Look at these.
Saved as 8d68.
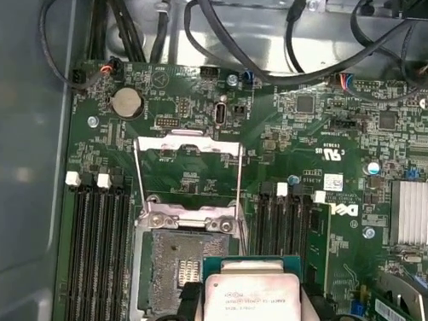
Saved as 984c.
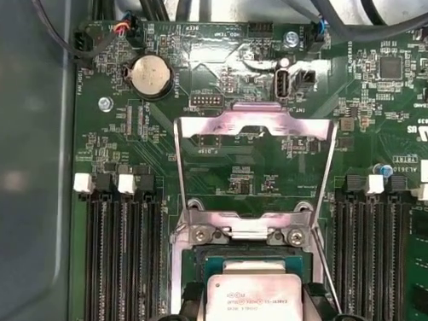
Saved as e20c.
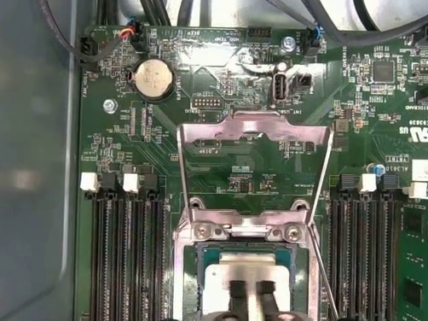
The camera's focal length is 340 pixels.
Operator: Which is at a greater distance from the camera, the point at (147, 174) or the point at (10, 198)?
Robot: The point at (147, 174)
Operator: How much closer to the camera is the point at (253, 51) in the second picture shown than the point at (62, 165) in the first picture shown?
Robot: 62 mm
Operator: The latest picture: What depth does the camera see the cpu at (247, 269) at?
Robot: Roughly 166 mm
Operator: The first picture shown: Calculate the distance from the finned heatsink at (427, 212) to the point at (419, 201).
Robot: Roughly 8 mm
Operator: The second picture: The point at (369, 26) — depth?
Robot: Roughly 169 mm
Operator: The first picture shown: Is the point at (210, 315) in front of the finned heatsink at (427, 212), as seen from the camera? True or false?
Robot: True
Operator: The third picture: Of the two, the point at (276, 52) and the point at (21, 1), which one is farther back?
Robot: The point at (276, 52)
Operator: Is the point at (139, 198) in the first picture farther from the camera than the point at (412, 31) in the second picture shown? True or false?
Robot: True
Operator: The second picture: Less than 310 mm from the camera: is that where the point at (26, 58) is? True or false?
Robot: True
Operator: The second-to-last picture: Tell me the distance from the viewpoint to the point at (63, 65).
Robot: Roughly 171 mm
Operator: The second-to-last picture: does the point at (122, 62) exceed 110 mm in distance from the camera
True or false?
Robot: True
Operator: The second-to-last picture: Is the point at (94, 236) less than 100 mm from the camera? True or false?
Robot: False
